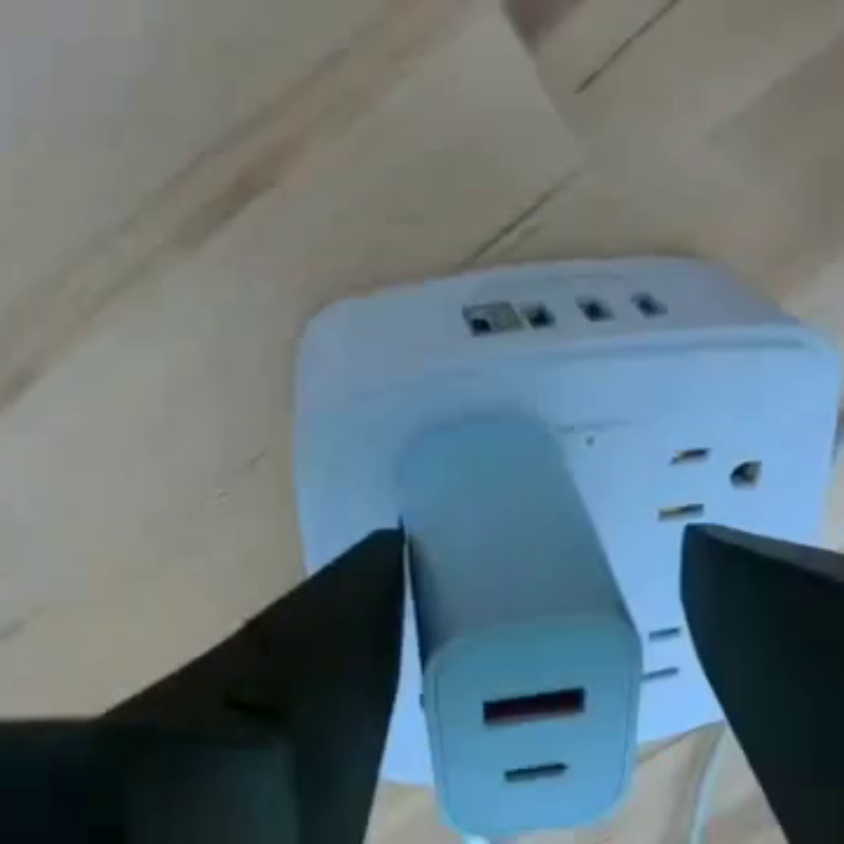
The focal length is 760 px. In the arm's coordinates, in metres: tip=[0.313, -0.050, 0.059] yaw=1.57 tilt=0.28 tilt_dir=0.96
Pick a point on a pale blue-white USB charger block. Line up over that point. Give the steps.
Pale blue-white USB charger block: pixel (505, 615)
Where the gripper would land: (536, 555)
Offset right in the image ≈ -0.010 m
Offset up in the image ≈ 0.005 m, ignoring height (the point only appears below the landing spot because of the viewpoint)
Image right, in the arm's axes = (cos(yaw), sin(yaw)) = (cos(1.57), sin(1.57)) = (0.001, 1.000)
Image up, in the arm's axes = (-sin(yaw), cos(yaw)) = (-1.000, 0.001)
Move = offset right × image right + offset up × image up = -0.010 × (0.001, 1.000) + 0.005 × (-1.000, 0.001) = (-0.005, -0.010) m
New position = tip + move = (0.313, -0.050) + (-0.005, -0.010) = (0.308, -0.060) m
Distance to move = √((-0.005)² + (-0.010)²) = 0.011 m
Lined up before moving (within 0.02 m)? 0.011 < 0.02, so yes
